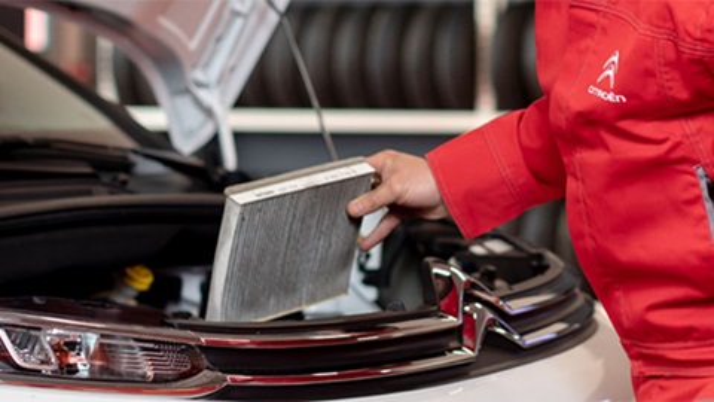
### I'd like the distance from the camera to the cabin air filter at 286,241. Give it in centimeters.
193

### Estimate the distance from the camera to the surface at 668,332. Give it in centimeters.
170

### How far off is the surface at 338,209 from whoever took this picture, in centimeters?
195

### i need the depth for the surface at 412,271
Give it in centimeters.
220

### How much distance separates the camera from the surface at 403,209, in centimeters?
202

